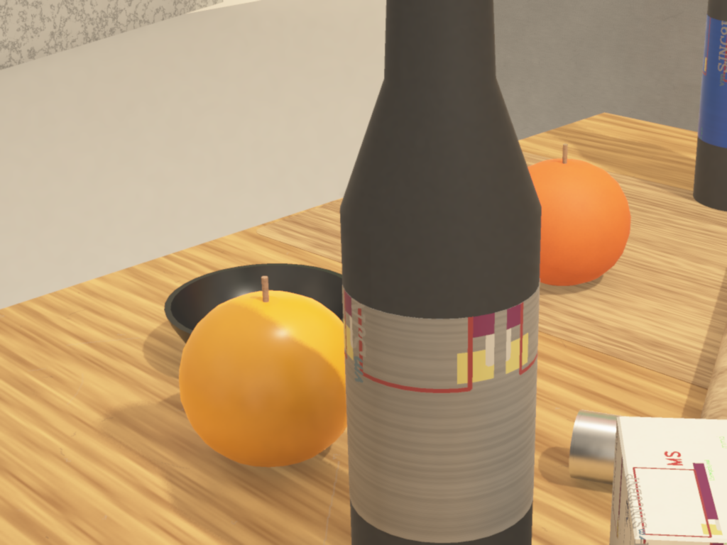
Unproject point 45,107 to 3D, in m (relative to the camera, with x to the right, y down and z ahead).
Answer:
(-1.079, -0.560, 4.236)

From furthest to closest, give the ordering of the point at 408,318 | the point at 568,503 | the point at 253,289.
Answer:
the point at 253,289 > the point at 568,503 > the point at 408,318

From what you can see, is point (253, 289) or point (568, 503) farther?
point (253, 289)

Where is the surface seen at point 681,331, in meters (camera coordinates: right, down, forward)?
(0.155, 0.029, 0.609)

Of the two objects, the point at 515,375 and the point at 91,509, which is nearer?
the point at 515,375

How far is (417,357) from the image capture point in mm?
359

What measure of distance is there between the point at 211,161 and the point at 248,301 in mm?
3163

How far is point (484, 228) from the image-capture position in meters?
0.346

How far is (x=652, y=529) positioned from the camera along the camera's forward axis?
0.331m

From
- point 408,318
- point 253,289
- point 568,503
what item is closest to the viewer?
point 408,318

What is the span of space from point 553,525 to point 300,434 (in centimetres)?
10.0

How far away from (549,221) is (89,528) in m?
0.282

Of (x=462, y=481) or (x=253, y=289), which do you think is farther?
(x=253, y=289)

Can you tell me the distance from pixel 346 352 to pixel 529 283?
0.061 meters

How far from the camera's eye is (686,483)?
351 millimetres

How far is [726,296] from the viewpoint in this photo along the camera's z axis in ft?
2.121

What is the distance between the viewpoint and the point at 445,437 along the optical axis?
14.47 inches

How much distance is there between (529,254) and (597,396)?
0.207m

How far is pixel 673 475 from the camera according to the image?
356 millimetres

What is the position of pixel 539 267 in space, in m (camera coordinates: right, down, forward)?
(0.052, -0.002, 0.371)

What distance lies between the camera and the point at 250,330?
1.552 ft

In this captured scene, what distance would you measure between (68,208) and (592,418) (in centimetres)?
291.1

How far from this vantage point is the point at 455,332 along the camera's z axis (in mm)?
355
